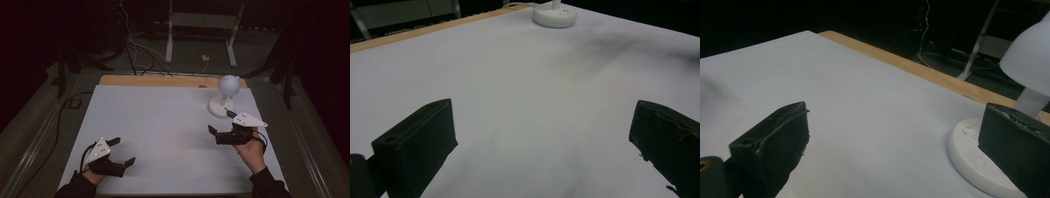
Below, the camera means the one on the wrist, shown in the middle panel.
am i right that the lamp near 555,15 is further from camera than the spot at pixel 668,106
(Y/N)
Y
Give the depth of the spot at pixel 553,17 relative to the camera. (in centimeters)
Roughly 43.4 cm.
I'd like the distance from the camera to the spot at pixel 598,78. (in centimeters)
It's roughly 29.1 cm from the lens.
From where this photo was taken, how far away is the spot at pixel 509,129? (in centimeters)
The camera is 20.3 cm from the spot at pixel 509,129.
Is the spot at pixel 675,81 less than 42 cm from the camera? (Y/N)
Y
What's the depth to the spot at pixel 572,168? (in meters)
Its depth is about 0.170 m.
